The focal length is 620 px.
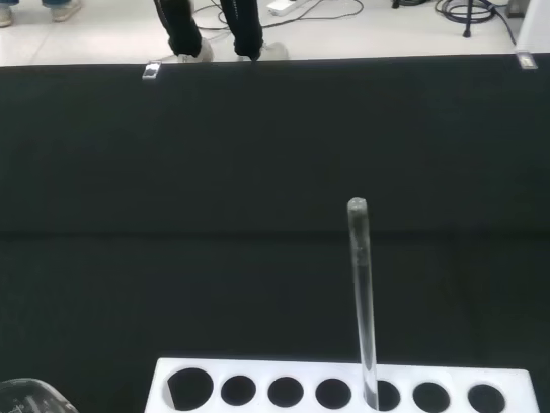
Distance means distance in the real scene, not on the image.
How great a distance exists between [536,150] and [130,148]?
448mm

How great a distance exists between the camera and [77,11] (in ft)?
8.906

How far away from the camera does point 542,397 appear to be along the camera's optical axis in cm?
45.1

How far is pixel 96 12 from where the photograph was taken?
270.5cm

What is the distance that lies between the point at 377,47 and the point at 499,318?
2008 mm

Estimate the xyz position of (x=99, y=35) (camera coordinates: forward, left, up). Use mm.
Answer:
(2537, 713, 696)

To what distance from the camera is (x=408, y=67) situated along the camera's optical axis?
814 mm

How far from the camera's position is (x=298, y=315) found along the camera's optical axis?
1.703 feet

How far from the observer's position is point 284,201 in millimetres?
628

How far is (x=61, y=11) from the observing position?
2638 millimetres

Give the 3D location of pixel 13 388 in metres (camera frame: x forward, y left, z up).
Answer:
(0.375, 0.156, -0.109)

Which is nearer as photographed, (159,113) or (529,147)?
(529,147)

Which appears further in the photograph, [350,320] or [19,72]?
[19,72]

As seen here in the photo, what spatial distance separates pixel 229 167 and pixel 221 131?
72mm

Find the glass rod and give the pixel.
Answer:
(364, 304)

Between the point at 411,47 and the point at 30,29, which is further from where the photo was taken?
the point at 30,29

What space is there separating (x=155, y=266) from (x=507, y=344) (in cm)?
30.8

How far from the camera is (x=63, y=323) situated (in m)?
0.527
